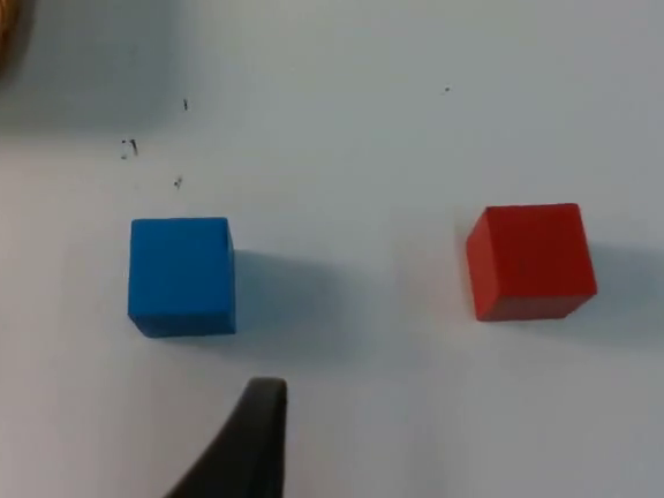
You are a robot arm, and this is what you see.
the blue cube at column 181, row 274 depth (from camera) (centimeters) = 34.5
the red cube at column 529, row 261 depth estimate (centimeters) = 34.8
width of the blue cube at column 181, row 274 (centimeters) = 5.1
the red cube at column 529, row 261_width (centimeters) = 6.7
